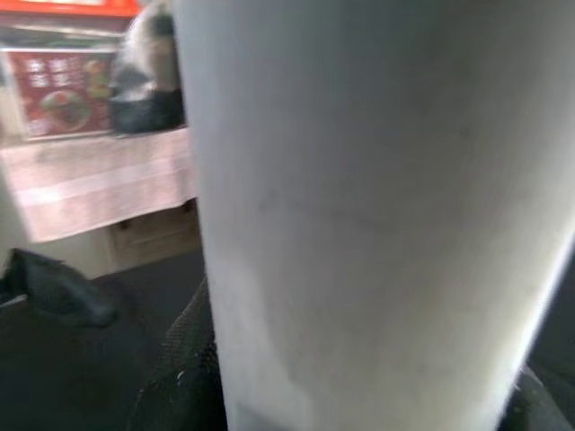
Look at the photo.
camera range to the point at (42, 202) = 569mm
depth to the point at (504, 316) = 55mm
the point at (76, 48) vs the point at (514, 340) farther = The point at (76, 48)
